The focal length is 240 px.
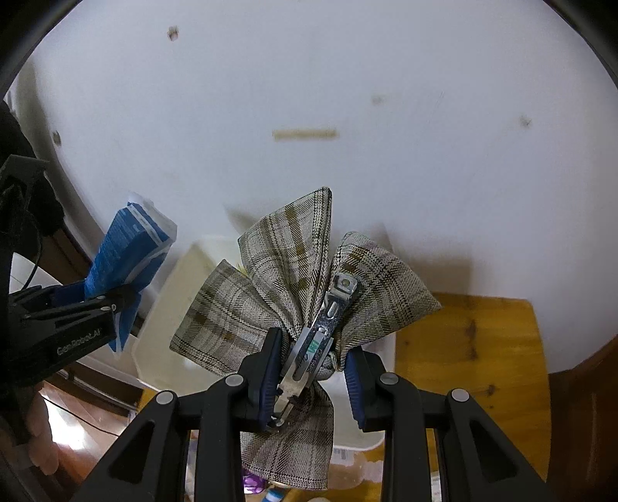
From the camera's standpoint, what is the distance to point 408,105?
199 mm

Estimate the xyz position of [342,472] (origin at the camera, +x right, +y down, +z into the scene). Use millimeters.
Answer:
(36, 231, 197)

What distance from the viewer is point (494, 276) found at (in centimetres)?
33.5

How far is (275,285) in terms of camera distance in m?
0.119

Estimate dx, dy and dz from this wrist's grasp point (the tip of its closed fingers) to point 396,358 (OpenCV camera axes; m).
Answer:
(0.111, 0.080, 0.154)

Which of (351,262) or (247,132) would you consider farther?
(247,132)

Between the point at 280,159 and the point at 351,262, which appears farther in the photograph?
the point at 280,159

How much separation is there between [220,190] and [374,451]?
41.7 cm

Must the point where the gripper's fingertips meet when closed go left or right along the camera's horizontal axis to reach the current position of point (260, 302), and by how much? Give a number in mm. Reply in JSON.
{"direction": "left", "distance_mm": 27}

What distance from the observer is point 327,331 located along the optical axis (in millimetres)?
103

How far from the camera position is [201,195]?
1.168 feet

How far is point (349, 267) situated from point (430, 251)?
0.286 meters

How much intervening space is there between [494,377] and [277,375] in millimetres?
324

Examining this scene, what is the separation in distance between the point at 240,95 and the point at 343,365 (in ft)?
0.977

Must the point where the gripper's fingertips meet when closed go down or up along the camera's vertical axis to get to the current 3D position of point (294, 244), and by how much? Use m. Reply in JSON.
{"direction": "up", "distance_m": 0.049}

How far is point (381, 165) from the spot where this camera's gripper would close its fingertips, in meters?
0.228

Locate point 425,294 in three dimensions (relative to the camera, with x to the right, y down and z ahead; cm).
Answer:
(5.7, 1.2, 10.8)

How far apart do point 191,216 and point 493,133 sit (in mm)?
488

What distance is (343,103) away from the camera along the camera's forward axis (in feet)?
0.711

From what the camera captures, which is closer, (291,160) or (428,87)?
(428,87)

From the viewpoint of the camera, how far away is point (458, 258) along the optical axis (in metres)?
0.337

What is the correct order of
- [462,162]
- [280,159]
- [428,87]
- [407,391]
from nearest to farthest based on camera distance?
1. [407,391]
2. [428,87]
3. [462,162]
4. [280,159]

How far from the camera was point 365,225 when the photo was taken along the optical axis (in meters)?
0.335

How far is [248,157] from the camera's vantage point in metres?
0.292

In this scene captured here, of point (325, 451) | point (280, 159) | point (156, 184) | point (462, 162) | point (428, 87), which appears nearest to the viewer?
point (325, 451)

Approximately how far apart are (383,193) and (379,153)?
5.6 cm

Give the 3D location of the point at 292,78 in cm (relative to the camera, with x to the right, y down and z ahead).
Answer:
(-1.9, -20.9, 20.3)
